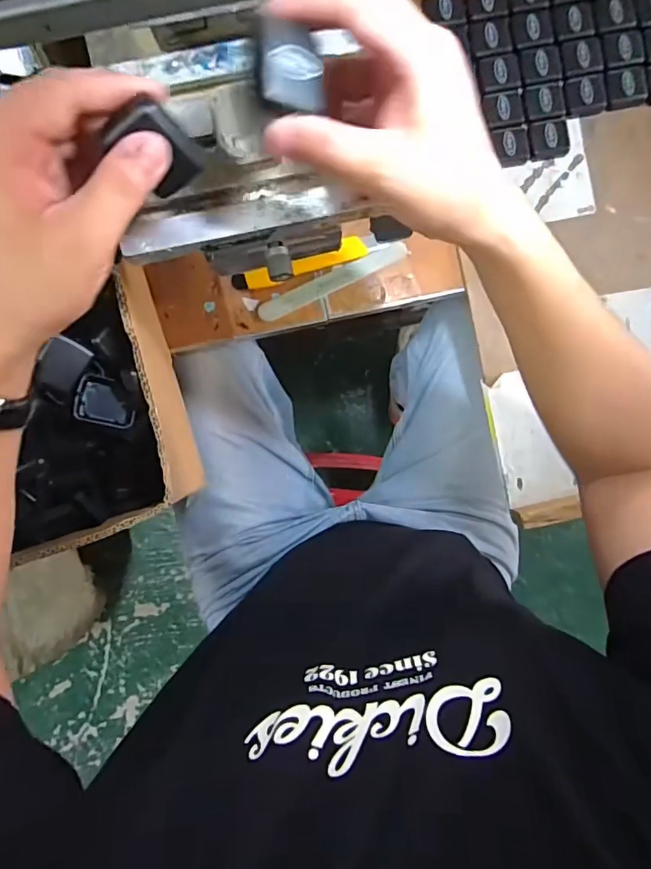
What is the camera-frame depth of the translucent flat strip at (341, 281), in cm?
54.5
